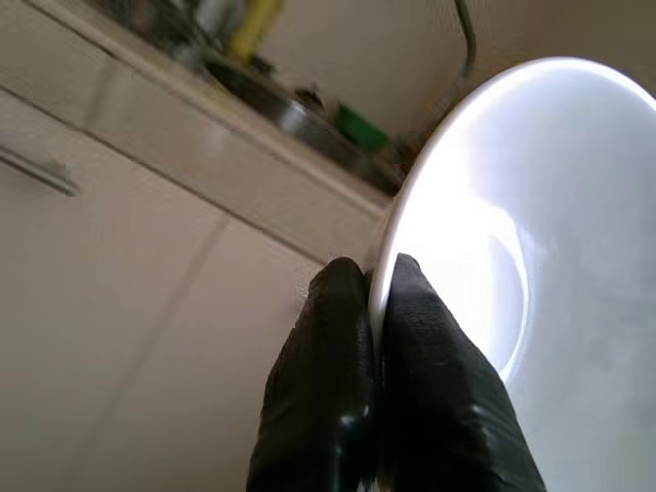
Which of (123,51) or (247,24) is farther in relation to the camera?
(247,24)

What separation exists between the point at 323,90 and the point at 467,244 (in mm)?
864

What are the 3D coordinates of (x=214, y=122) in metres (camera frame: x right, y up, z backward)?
(-0.101, 0.106, -0.372)

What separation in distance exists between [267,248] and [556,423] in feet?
1.071

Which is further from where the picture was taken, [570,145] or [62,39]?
[62,39]

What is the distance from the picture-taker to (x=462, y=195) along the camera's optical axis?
0.133 m

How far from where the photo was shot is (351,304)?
6.8 cm

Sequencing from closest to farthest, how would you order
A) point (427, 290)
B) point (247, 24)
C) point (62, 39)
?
point (427, 290) → point (62, 39) → point (247, 24)

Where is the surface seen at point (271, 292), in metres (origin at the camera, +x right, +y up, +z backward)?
(-0.063, -0.056, -0.457)

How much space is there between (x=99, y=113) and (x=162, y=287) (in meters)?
0.182

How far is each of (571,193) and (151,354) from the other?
1.535 ft

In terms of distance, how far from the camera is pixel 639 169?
12.7 centimetres

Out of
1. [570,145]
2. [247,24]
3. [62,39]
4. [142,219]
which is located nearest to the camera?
[570,145]

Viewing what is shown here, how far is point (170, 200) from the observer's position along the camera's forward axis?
400mm

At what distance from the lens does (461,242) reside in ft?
0.453

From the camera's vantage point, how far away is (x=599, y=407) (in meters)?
0.147

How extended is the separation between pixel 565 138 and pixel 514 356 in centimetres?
7.7

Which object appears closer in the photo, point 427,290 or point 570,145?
point 427,290

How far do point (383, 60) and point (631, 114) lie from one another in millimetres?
881

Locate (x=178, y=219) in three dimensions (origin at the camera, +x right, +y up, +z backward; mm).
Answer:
(-147, 21, -410)

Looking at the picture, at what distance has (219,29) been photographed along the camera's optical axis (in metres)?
0.802

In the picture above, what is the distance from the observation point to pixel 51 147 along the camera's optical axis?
1.194ft

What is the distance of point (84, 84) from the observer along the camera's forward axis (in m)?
0.344
